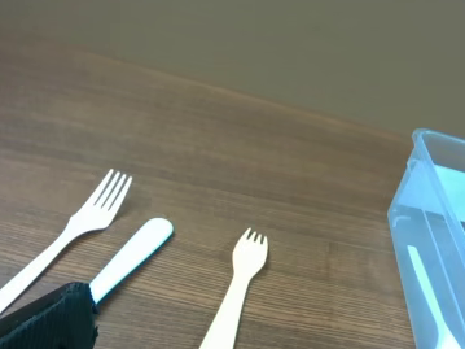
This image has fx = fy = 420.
Question: Along the direction of approach, how far does the white fork located at 93,217 lie ahead of the tips? Use inches. Just the number.
Answer: 8.0

Question: distance left right from fingers to the white fork located at 93,217? Use inches. Just the number. Count right as positive.
Answer: -6.3

